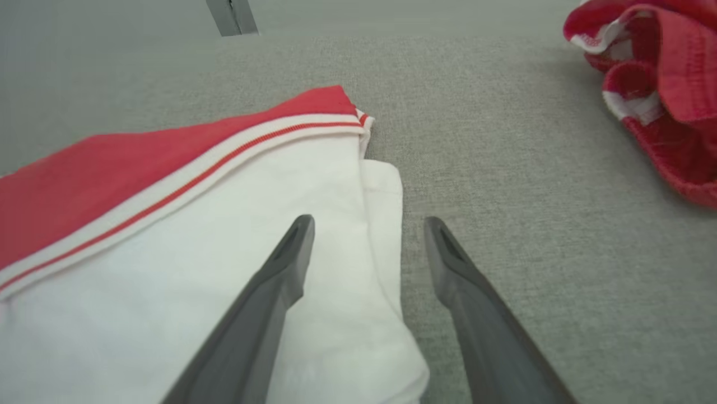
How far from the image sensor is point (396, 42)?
0.759 feet

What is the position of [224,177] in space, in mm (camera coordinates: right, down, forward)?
(-63, -11, 130)

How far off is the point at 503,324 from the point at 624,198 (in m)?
0.12

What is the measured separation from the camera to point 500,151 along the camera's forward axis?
0.481 ft

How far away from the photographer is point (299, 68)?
0.21m

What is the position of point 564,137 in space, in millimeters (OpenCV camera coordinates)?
(114, -35, 151)

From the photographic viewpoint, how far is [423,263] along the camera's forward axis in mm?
115

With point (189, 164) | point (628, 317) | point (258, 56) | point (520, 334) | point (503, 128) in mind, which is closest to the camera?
point (520, 334)

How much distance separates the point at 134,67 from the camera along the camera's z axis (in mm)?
246

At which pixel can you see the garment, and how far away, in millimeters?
(167, 196), 125 millimeters

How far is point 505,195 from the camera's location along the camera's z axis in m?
0.13

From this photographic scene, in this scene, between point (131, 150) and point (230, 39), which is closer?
point (131, 150)

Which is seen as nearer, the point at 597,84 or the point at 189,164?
the point at 189,164

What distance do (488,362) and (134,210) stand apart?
0.481 feet

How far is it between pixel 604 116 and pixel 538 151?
58 millimetres

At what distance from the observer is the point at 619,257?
11.1cm

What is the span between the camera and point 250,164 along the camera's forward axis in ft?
0.43

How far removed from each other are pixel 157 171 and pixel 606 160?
22.6cm
